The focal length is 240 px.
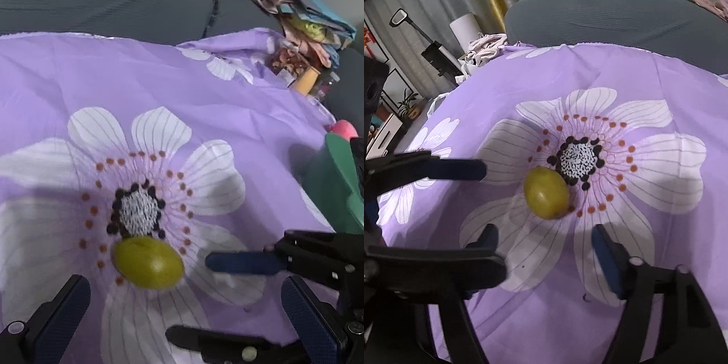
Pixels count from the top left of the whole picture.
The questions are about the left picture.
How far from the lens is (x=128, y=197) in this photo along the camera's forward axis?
176 mm

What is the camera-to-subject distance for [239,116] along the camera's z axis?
1.130 feet

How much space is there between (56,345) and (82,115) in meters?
0.203

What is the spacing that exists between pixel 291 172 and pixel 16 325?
362 mm

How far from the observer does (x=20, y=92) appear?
203mm

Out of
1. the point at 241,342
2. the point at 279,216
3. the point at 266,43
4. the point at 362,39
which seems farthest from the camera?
the point at 362,39

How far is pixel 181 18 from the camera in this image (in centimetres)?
48.1

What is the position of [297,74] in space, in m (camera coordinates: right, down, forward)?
(0.327, -0.318, 0.596)

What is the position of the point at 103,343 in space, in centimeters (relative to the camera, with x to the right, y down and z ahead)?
(-4.6, 9.2, 11.3)

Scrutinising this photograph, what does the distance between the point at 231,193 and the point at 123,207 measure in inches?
4.32

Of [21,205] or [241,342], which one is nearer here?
[241,342]

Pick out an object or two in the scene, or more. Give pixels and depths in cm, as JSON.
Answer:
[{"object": "pink ball", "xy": [343, 130], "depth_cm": 57.7}]

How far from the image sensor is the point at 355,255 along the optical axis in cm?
11.8

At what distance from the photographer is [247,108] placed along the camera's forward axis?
36.0cm

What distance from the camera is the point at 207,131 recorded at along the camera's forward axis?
0.261 m

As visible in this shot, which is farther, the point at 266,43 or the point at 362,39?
the point at 362,39

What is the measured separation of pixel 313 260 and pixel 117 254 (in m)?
0.127

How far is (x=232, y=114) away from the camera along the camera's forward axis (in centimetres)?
34.1
